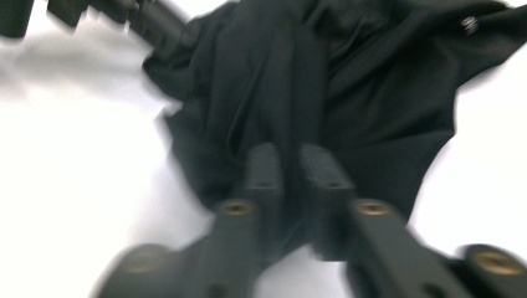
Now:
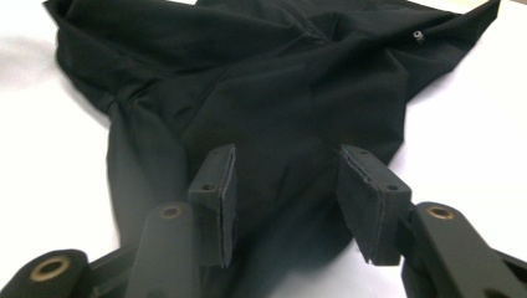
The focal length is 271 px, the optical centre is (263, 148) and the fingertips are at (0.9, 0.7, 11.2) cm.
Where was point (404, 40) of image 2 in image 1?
[454, 27]
